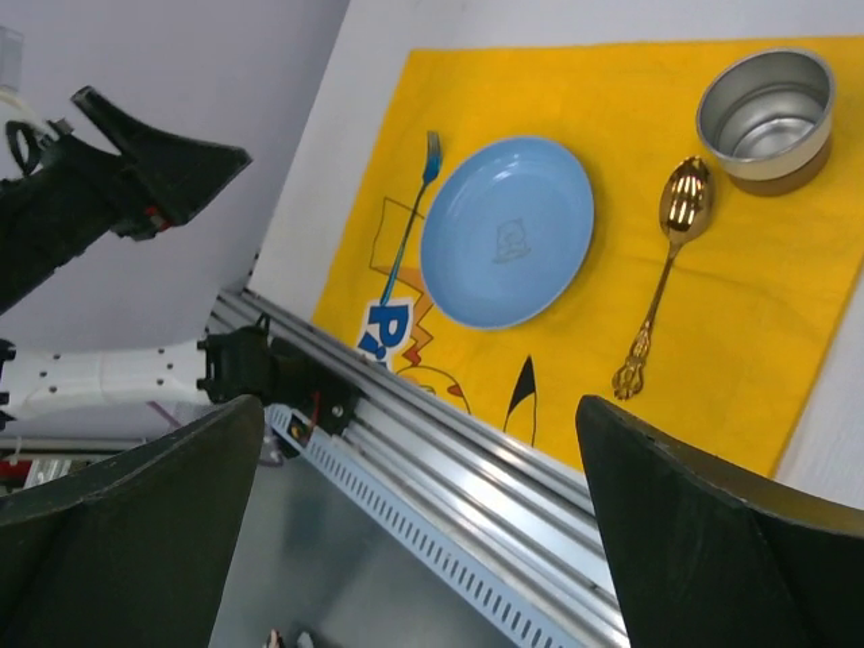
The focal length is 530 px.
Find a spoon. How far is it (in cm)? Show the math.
Position in the image: (689, 192)
Edges: (635, 394), (699, 158)
Size in the image = √((699 − 635)² + (394 − 158)²) = 245 px
Real size ≈ 19.6 cm
Depth = focal length × real size / size in the image = 530 × 19.6 / 245 = 42.4 cm
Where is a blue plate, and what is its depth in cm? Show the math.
Position in the image: (508, 226)
Edges: (462, 323), (552, 142)
Size in the image = √((552 − 462)² + (323 − 142)²) = 202 px
Real size ≈ 19.7 cm
Depth = focal length × real size / size in the image = 530 × 19.7 / 202 = 51.7 cm
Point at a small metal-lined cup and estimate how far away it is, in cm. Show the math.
Position in the image: (763, 118)
Edges: (757, 194), (770, 50)
Size in the image = √((770 − 757)² + (194 − 50)²) = 145 px
Real size ≈ 9.6 cm
Depth = focal length × real size / size in the image = 530 × 9.6 / 145 = 35.1 cm
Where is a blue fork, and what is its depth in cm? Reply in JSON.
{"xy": [434, 142], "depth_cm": 63.5}
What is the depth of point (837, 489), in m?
0.346
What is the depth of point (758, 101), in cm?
37.4
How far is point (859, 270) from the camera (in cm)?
35.7
